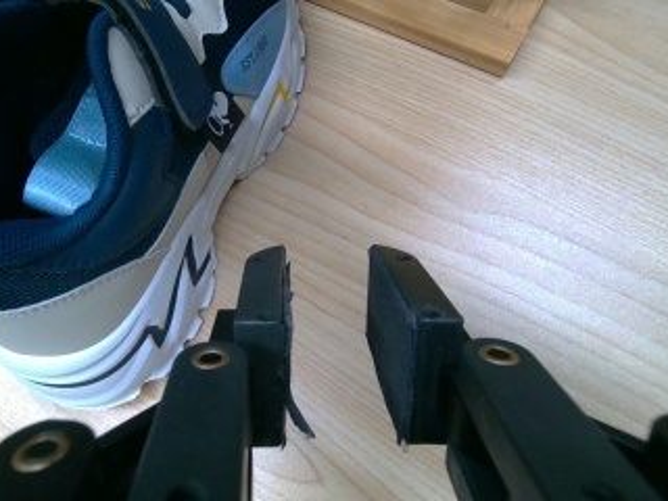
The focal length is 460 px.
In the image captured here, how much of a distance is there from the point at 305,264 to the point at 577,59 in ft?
0.504

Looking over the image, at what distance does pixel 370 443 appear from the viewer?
17.1 cm

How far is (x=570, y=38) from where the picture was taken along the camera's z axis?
217mm

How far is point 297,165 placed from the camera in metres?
0.205

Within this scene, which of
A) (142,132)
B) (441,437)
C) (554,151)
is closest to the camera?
(441,437)

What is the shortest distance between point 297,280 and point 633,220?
136 millimetres

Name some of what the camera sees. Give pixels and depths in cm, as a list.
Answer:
- small grey side tag [255, 53]: 17.5 cm

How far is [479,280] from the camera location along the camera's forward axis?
0.187 m

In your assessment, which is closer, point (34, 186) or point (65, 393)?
point (34, 186)

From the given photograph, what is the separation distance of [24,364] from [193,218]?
0.245 feet

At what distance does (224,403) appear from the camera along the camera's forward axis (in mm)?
61

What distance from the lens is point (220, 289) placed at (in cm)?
19.0

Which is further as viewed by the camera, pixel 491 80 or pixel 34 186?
pixel 491 80

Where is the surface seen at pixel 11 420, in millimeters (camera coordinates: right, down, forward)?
(-135, 71, 177)

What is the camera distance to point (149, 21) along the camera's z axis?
0.125 m

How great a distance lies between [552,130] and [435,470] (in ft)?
0.486

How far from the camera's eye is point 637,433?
0.554 feet

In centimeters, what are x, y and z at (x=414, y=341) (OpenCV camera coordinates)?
(1.3, 1.5, 7.8)
